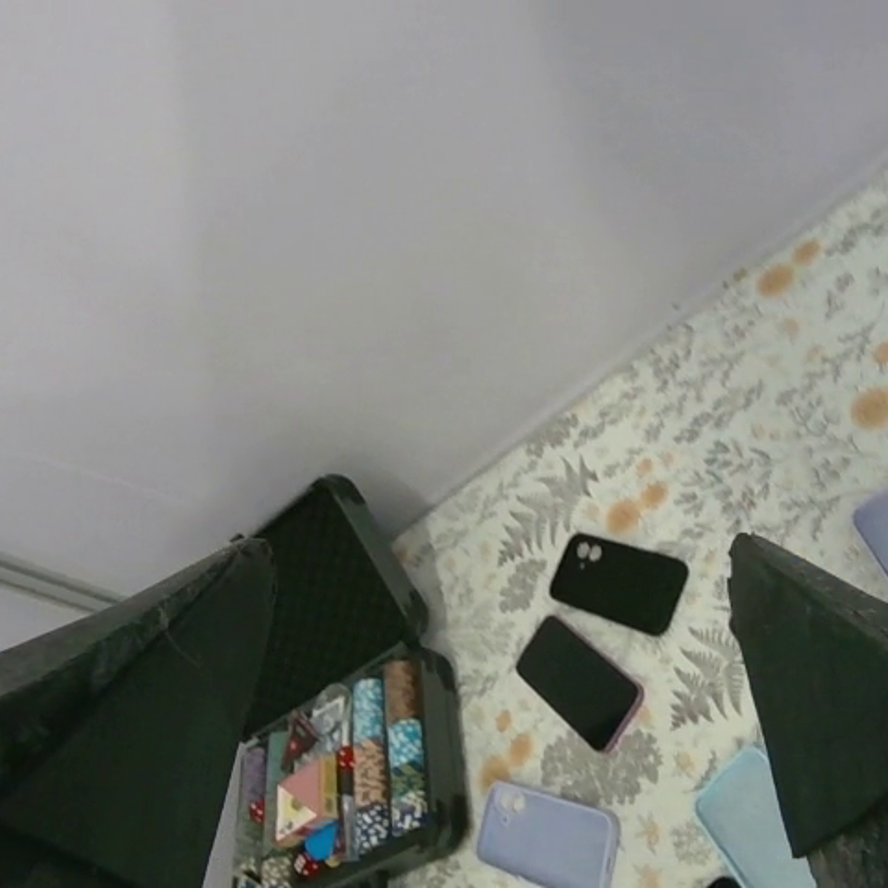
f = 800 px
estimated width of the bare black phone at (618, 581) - 7.6 cm
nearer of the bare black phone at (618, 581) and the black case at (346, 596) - the bare black phone
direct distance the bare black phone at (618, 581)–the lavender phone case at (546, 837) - 24.1 cm
